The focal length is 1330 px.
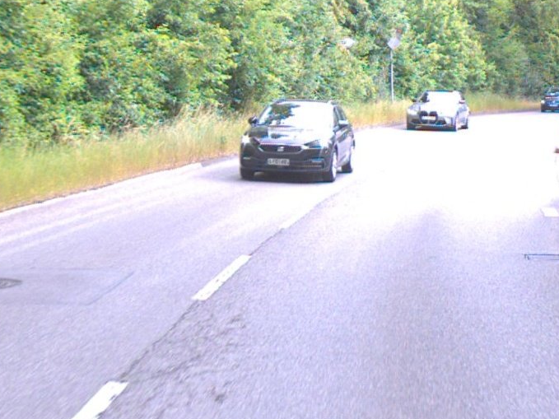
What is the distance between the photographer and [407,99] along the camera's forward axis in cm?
5908

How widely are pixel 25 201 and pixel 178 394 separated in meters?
10.6

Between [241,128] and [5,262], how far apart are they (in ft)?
64.8

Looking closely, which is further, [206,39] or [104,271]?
[206,39]

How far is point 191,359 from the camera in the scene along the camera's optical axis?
826 cm

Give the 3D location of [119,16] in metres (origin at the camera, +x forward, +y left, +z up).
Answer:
(24.21, 2.90, 3.33)

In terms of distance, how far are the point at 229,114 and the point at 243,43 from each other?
6.88ft

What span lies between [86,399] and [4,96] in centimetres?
1285

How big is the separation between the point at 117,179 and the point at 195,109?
10.1 metres

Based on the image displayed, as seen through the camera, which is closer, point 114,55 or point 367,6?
point 114,55

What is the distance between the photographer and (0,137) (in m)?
19.6

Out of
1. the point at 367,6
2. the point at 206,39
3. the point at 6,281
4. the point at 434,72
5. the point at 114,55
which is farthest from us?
the point at 434,72

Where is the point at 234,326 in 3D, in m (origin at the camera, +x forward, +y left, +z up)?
(9.38, 0.31, -0.77)

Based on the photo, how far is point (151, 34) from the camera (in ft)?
90.3

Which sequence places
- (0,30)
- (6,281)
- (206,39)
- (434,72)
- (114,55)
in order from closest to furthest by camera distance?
(6,281) < (0,30) < (114,55) < (206,39) < (434,72)

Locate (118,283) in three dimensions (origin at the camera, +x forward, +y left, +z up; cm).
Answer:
(1127, 133, -58)

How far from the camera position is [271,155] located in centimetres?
2500

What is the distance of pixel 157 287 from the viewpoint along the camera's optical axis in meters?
11.2

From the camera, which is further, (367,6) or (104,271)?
(367,6)

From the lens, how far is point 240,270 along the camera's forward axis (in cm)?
1233

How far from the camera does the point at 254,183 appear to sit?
2385cm

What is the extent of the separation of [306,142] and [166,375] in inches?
676

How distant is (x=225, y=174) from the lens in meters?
25.8
